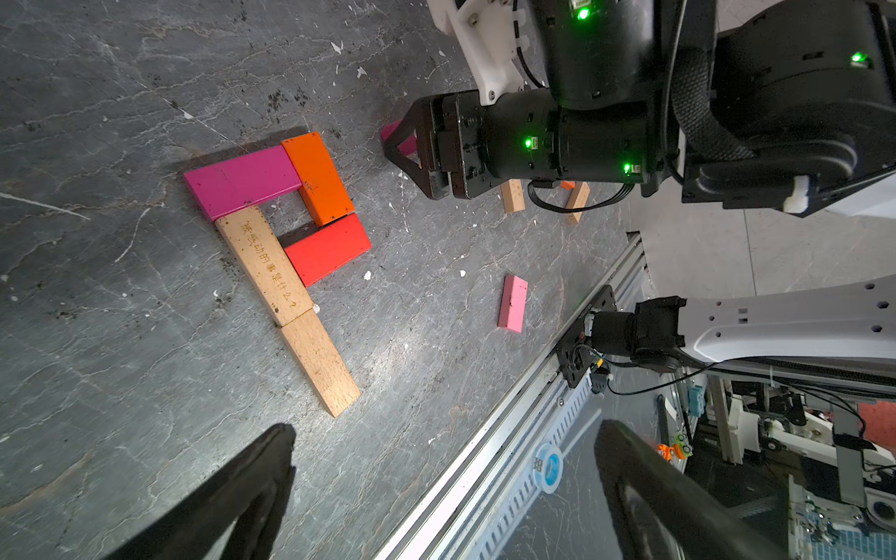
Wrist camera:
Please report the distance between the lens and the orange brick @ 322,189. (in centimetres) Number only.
23.3
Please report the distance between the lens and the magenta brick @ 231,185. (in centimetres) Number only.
19.6
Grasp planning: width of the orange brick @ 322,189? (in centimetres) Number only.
2.8
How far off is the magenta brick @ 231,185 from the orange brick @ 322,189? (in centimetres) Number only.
5.7
